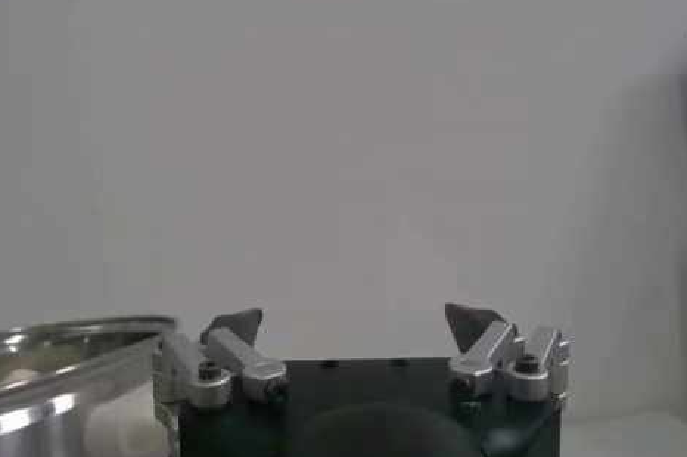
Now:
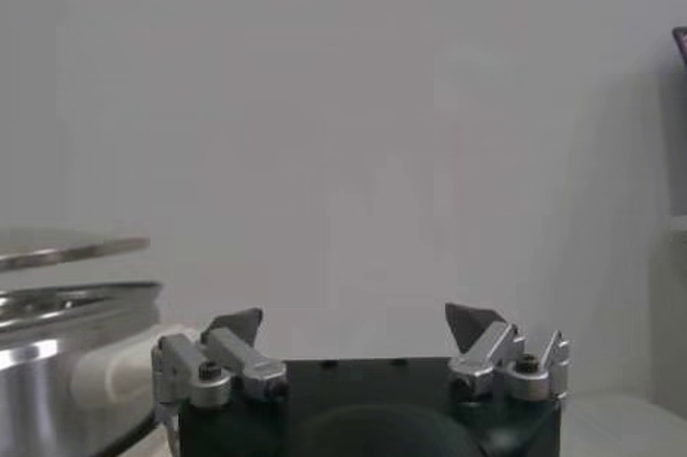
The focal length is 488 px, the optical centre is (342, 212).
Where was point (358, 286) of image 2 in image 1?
[377, 306]
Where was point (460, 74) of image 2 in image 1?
[474, 87]
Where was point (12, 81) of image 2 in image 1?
[29, 113]
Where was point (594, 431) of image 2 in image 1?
[627, 453]
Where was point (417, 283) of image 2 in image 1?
[437, 302]
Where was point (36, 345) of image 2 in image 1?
[52, 401]
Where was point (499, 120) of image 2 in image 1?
[515, 132]
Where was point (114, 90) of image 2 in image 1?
[128, 117]
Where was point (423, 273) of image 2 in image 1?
[443, 291]
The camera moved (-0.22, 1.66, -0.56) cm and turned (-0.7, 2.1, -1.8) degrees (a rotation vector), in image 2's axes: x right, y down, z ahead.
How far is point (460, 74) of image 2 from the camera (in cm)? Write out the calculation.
In image 1: (474, 87)
Lens distortion: small
With the camera's turn undone = (474, 87) rotated by (0.7, -2.1, 1.8) degrees = (459, 86)
Shift in y = 86 − 74 = 12 px
Pixels from centre = 86 − 212 = -126 px
Depth = (focal length × move down − pixels from centre × move ahead) ÷ shift = (488 × 1.66 − (-126) × (-0.56)) ÷ 12 = (810.08 − 70.56) ÷ 12 = 739.52 ÷ 12 = 61.6 cm
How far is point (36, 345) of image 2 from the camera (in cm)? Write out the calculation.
In image 1: (52, 401)
Lens distortion: small
With the camera's turn undone = (52, 401) rotated by (0.7, -2.1, 1.8) degrees = (23, 389)
Shift in y = 389 − 345 = 44 px
Pixels from centre = 389 − 212 = 177 px
Depth = (focal length × move down − pixels from centre × move ahead) ÷ shift = (488 × 1.66 − 177 × (-0.56)) ÷ 44 = (810.08 − (-99.12)) ÷ 44 = 909.2 ÷ 44 = 20.7 cm
